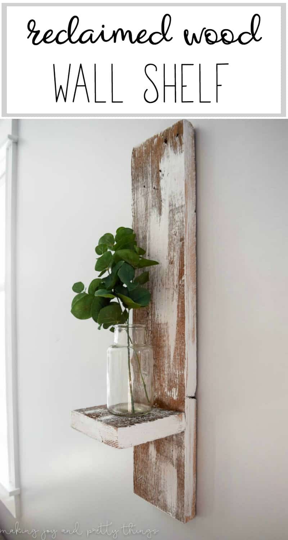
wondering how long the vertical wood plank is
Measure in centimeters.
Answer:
About 70.8 centimeters.
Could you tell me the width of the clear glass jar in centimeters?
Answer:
About 8.3 centimeters.
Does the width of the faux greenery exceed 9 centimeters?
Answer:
Yes.
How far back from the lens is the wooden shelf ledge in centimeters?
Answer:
About 91.7 centimeters.
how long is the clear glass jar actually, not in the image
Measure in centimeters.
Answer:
About 16.5 centimeters.
